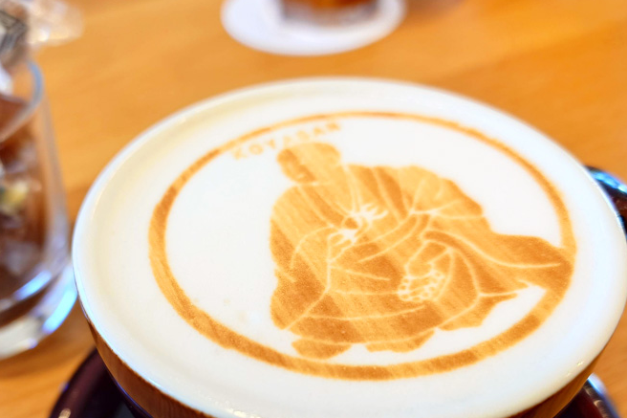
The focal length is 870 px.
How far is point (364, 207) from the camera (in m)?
0.181
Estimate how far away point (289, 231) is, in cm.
17.8
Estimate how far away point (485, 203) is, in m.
0.181
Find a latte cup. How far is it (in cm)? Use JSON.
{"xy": [349, 293], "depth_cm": 16.5}
